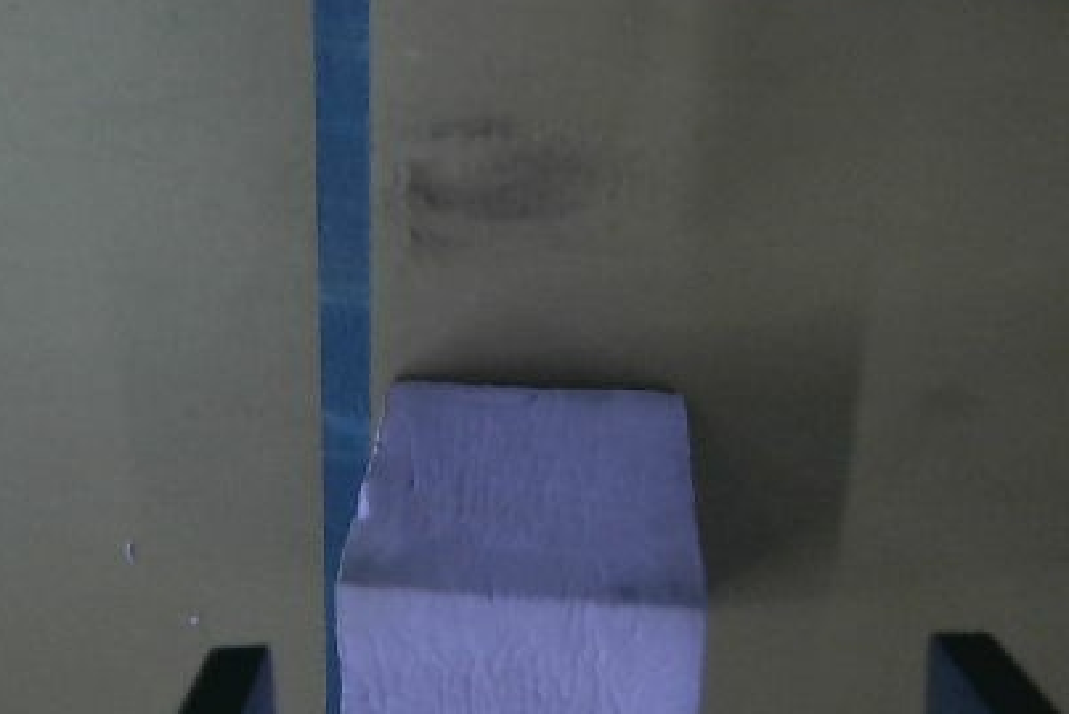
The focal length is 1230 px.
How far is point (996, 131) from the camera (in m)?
0.21
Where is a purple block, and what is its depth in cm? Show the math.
Position in the image: (523, 558)
Endpoints: (337, 607), (703, 621)
Size in pixels = √((703 - 337)² + (621 - 607)²) = 366 px
Real size ≈ 5.7 cm
Depth = focal length · real size / size in pixels = 1230 · 5.7 / 366 = 19.2 cm
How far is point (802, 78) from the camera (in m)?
0.21
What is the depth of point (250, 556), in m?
0.27
